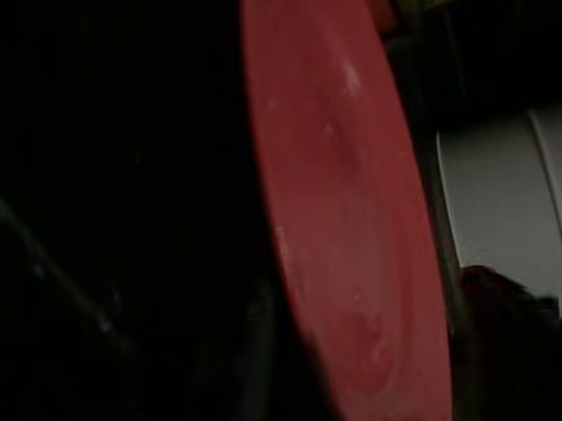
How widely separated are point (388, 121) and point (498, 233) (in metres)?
0.271

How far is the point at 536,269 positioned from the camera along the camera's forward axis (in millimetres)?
461

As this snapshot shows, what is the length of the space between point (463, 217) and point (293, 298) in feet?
1.346

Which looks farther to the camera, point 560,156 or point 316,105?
point 560,156

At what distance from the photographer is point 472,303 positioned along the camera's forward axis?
91mm

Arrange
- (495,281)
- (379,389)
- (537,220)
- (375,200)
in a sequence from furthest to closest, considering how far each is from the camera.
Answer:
(537,220)
(375,200)
(379,389)
(495,281)

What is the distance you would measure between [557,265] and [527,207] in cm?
6.0

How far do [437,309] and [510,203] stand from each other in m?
0.247

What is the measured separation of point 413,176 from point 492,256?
24.9 centimetres

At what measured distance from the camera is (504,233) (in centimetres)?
46.5

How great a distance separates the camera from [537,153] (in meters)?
0.468

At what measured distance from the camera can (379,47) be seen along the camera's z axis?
0.805ft

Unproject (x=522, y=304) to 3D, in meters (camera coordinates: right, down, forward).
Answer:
(0.039, 0.015, 0.082)

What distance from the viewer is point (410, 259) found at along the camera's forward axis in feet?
0.856

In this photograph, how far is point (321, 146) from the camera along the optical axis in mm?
184

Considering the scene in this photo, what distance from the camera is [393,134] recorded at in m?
0.252

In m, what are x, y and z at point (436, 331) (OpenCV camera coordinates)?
(0.076, 0.059, 0.251)

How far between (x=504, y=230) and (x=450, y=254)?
5.3cm

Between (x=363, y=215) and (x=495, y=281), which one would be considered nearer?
(x=495, y=281)

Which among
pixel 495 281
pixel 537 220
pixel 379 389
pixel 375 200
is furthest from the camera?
pixel 537 220

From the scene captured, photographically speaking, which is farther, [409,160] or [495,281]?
[409,160]

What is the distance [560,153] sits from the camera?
1.501 ft

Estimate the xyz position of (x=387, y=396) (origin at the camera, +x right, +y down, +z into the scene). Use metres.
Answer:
(0.038, 0.067, 0.185)
